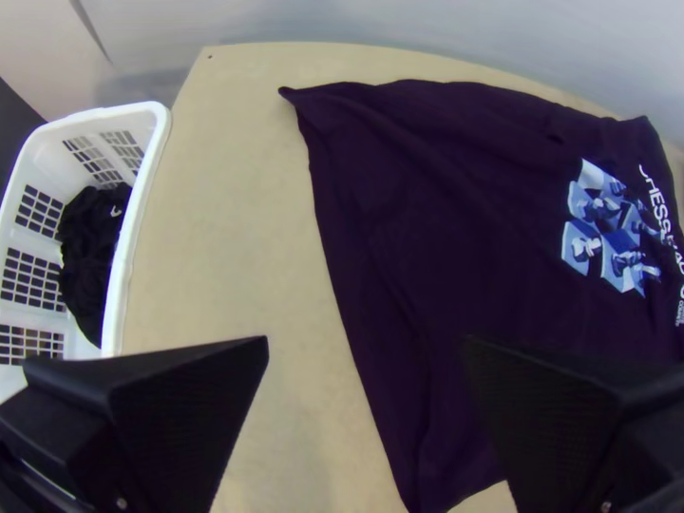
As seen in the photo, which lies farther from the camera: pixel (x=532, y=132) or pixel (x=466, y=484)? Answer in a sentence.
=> Of pixel (x=532, y=132) and pixel (x=466, y=484), the one sitting further away is pixel (x=532, y=132).
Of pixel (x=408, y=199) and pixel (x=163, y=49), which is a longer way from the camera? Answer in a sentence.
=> Depth comparison of pixel (x=408, y=199) and pixel (x=163, y=49): the farther is pixel (x=163, y=49).
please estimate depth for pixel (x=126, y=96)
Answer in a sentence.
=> The depth of pixel (x=126, y=96) is 68.6 cm.
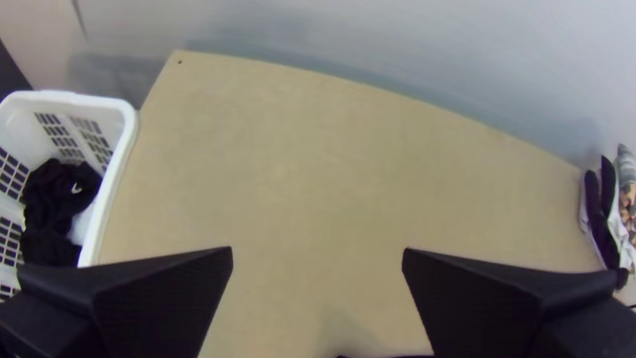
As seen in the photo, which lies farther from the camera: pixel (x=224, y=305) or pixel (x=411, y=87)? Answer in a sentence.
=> Of pixel (x=224, y=305) and pixel (x=411, y=87), the one sitting further away is pixel (x=411, y=87).
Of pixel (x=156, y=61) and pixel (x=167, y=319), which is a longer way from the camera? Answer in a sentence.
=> Depth comparison of pixel (x=156, y=61) and pixel (x=167, y=319): the farther is pixel (x=156, y=61).
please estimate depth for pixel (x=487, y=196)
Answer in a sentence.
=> The depth of pixel (x=487, y=196) is 41.1 cm.
